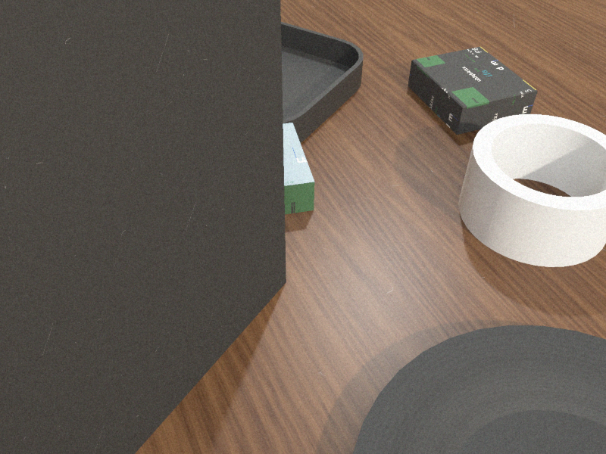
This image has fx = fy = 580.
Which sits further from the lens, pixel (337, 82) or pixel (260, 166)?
pixel (337, 82)
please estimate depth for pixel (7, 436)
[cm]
19.7 centimetres
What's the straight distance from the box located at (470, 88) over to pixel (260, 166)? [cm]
26.1 centimetres
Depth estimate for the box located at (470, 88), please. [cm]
46.7 centimetres
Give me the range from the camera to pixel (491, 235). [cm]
37.0 centimetres
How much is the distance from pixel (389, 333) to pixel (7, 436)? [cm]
19.8 centimetres
